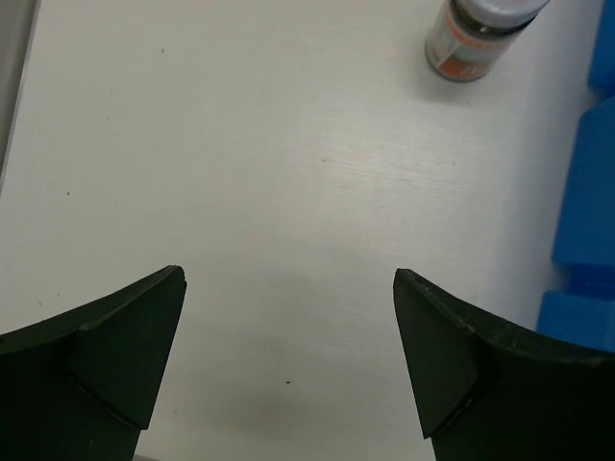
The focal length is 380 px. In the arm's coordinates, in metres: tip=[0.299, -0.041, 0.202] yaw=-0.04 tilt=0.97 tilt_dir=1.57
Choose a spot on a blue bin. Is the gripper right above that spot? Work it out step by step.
Blue bin: at (599, 69)
Going straight down, the gripper lands at: (305, 271)
Error right in the picture ≈ 0.240 m
Error up in the picture ≈ 0.166 m
Picture right, in the arm's axes = (cos(yaw), sin(yaw)) = (cos(-0.04), sin(-0.04)) = (0.999, -0.040)
Picture up, in the arm's axes = (-sin(yaw), cos(yaw)) = (0.040, 0.999)
Move = error right * picture right + error up * picture up = 0.240 * (0.999, -0.040) + 0.166 * (0.040, 0.999) = (0.246, 0.156) m
Goal = tip + move = (0.299, -0.041) + (0.246, 0.156) = (0.545, 0.115) m
Length of the move = sqrt(0.246^2 + 0.156^2) = 0.291 m
Lined up (within 0.02 m)? 0.291 >= 0.02, so no
